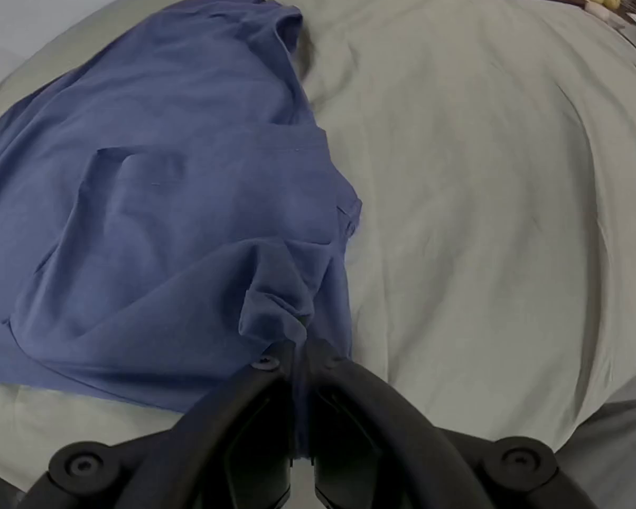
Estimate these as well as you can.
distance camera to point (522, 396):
119 mm
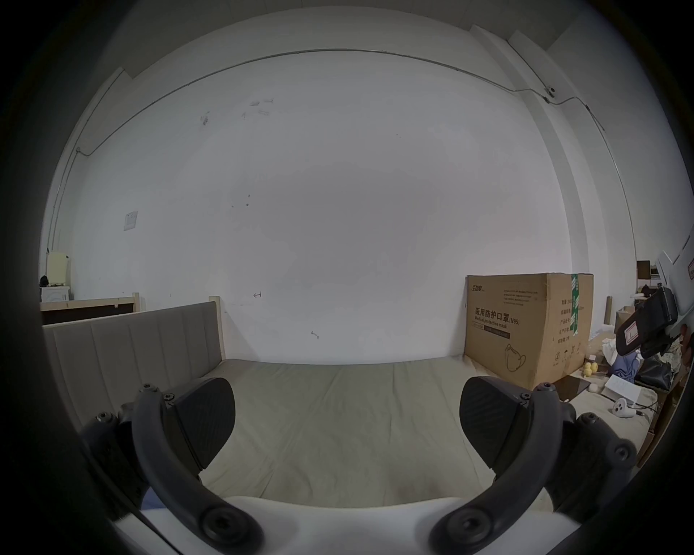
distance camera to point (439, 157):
1142 mm
